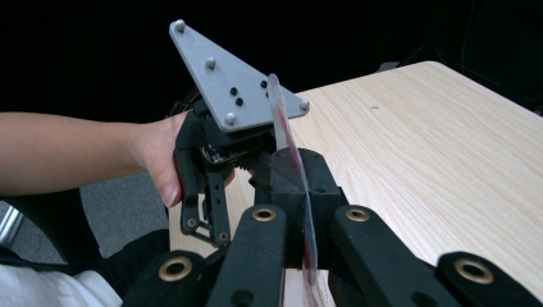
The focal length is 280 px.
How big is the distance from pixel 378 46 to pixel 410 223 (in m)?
1.365

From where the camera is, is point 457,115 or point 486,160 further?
point 457,115

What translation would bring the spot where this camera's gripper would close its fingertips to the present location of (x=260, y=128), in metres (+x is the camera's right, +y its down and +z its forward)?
(-0.016, -0.023, 0.073)

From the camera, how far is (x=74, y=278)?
0.366 meters

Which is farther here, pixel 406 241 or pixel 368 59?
pixel 368 59

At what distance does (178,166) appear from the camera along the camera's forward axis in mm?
192

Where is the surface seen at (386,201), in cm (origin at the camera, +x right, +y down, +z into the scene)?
(14.9, 6.2, 35.9)

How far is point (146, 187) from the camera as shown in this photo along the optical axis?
4.103ft

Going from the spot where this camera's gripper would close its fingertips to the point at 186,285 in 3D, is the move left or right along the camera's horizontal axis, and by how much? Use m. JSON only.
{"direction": "left", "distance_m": 0.025}

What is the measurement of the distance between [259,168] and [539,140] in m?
0.452

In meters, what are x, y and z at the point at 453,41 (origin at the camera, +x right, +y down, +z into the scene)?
(0.877, -0.537, 1.324)

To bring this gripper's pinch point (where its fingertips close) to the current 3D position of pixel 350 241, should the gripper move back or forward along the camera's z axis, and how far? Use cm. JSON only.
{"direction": "back", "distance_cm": 4.9}

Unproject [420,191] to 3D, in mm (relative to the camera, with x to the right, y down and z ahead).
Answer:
(197, 50, 364)

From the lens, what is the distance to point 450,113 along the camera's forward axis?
47.4 cm

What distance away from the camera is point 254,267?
0.054 meters

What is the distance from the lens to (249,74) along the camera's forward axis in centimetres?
17.5

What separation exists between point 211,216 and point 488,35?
159.7cm

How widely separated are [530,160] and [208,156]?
1.465 feet

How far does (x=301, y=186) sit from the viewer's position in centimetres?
8.4

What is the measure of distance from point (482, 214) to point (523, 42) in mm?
1340

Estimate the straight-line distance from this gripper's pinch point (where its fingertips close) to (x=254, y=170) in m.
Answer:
0.106

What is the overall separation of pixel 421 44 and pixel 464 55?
0.661ft

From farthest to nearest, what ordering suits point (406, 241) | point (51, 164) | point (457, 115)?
1. point (457, 115)
2. point (406, 241)
3. point (51, 164)

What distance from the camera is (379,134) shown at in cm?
45.1

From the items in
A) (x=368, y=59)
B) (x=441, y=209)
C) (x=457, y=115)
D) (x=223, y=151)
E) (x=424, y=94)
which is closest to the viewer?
(x=223, y=151)

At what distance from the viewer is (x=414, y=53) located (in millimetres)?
1410

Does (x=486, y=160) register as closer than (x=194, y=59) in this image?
No
